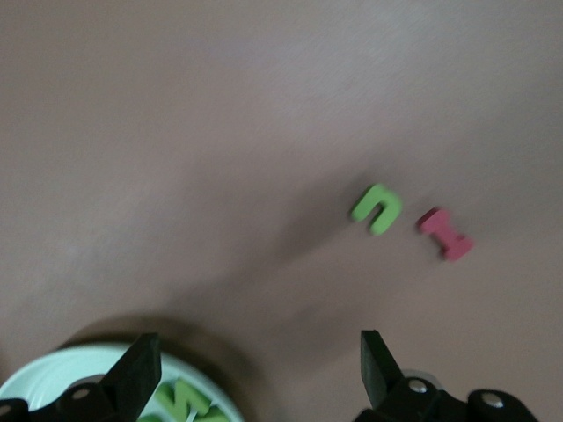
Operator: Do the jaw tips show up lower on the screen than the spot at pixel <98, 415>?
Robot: No.
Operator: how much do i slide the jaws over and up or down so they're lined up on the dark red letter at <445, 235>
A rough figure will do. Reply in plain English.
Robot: The end effector points straight at the dark red letter at <445, 235> after shifting 11 cm to the right and 4 cm up.
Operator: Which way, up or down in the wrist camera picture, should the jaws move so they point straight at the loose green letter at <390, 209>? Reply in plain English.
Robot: In the camera picture, the vertical way to aim at the loose green letter at <390, 209> is up.
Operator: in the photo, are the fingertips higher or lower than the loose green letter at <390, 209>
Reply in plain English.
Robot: In the photo, the fingertips appear lower than the loose green letter at <390, 209>.
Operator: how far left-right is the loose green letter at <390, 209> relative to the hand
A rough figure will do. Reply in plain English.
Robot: Taken left-right from the claw, the loose green letter at <390, 209> is located 7 cm to the right.
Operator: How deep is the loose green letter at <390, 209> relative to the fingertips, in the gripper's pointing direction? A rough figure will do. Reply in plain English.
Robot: Along where the gripper points, the separation between its tips and the loose green letter at <390, 209> is 4 cm.
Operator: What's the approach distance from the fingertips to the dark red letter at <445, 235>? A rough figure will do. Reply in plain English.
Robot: Projected onto the approach axis, the distance from the fingertips to the dark red letter at <445, 235> comes to 4 cm.
